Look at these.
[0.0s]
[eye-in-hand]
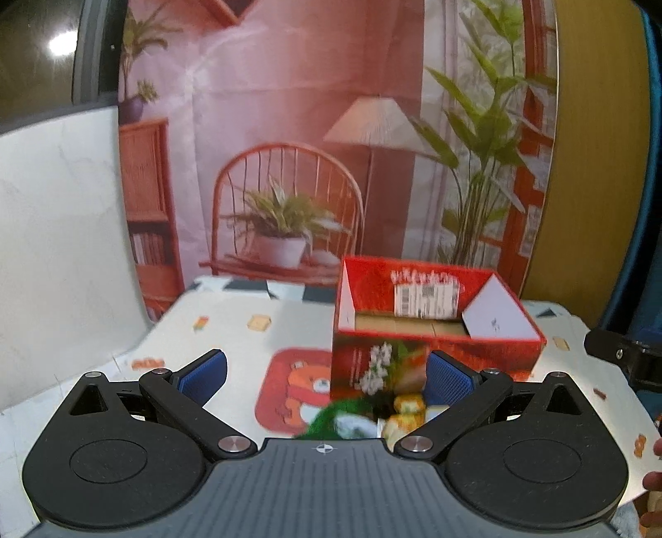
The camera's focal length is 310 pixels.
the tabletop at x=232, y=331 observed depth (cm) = 56.7
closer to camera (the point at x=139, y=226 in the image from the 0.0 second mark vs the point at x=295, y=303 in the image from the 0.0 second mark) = point at x=295, y=303 in the image from the 0.0 second mark
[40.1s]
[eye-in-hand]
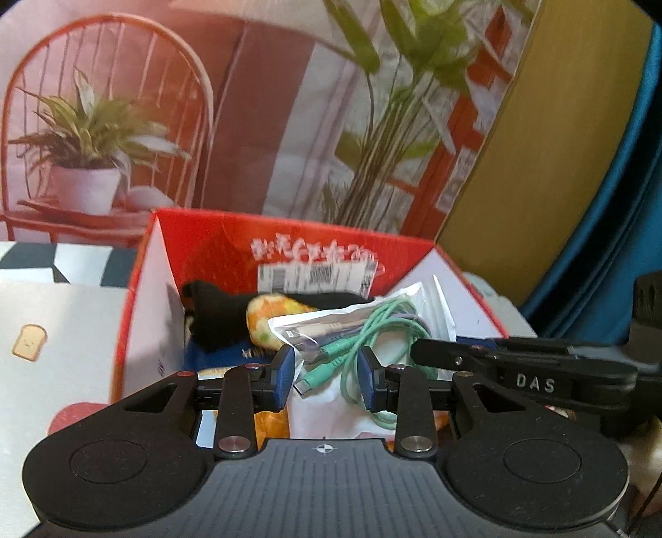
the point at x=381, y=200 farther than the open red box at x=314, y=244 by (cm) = 30.9
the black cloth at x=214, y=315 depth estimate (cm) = 24.9
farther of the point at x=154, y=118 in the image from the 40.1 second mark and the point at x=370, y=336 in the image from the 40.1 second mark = point at x=154, y=118 in the image from the 40.1 second mark
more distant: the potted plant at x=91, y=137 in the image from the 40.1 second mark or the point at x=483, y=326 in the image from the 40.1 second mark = potted plant at x=91, y=137 in the image from the 40.1 second mark
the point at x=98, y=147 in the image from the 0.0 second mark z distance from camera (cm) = 85.8
